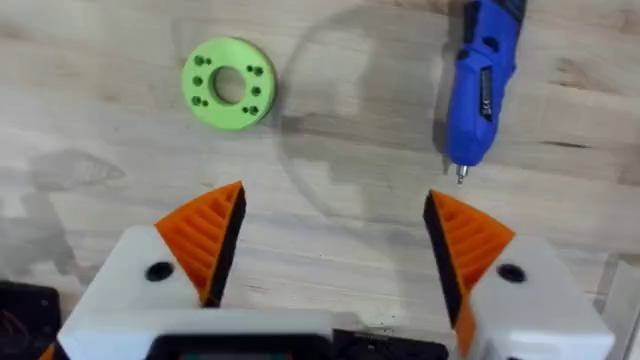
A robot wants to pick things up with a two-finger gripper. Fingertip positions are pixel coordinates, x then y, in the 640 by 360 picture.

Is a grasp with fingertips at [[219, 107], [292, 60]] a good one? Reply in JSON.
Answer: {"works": false, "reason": "finger_hits_object"}

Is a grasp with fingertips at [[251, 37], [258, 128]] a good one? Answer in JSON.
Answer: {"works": true}

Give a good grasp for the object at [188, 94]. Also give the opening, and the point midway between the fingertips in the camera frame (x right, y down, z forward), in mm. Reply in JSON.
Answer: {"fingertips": [[233, 87], [249, 135]], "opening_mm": 51, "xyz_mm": [-86, -65, 379]}

